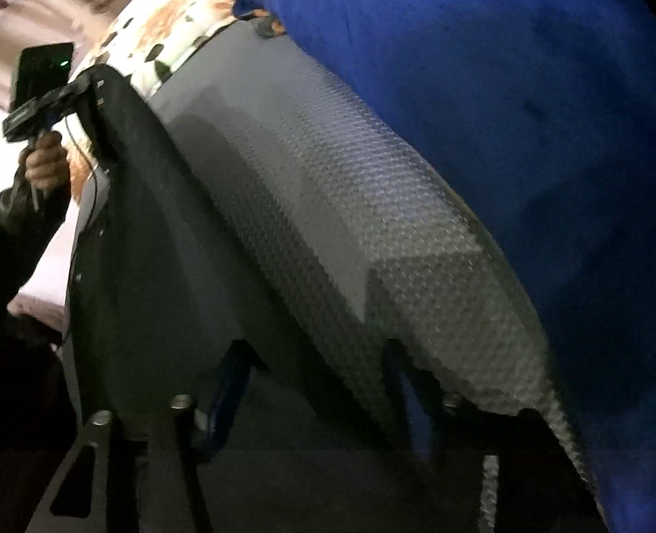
[INFO] camera depth of the point at (439, 273) (centimeters): 10.0
[INFO] d(the point at (166, 258), the point at (439, 273)) (centimeters): 16.3
[INFO] point-to-point distance the point at (152, 383)–the point at (298, 378) (centimeters): 11.1
[INFO] lens-to-point at (386, 496) distance (centimeters): 8.1
[INFO] the point at (152, 383) camera depth (centimeters): 14.6
[INFO] the point at (166, 258) to the point at (302, 152) depth separation (centimeters): 2.3
[INFO] the point at (298, 378) or the point at (268, 191) in front: point at (298, 378)
